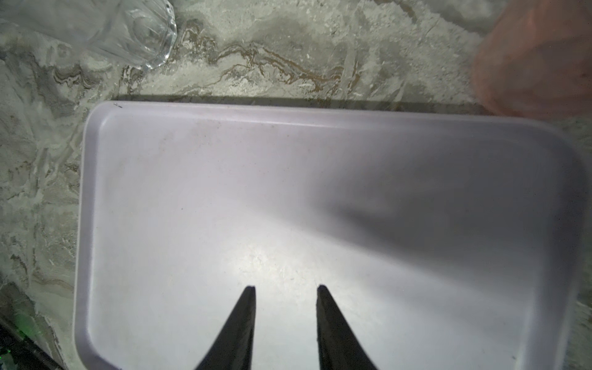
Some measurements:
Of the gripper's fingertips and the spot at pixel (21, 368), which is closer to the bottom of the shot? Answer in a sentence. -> The spot at pixel (21, 368) is closer to the bottom edge than the gripper's fingertips.
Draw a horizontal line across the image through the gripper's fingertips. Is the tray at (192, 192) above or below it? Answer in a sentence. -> In the image, the tray at (192, 192) is above the gripper's fingertips.
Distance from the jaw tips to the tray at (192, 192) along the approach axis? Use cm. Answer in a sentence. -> The tray at (192, 192) lies ahead of the gripper tips, along the gripper axis, by 9.9 centimetres.
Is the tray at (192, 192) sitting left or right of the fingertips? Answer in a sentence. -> In the photo, the tray at (192, 192) is found to the left of the gripper.
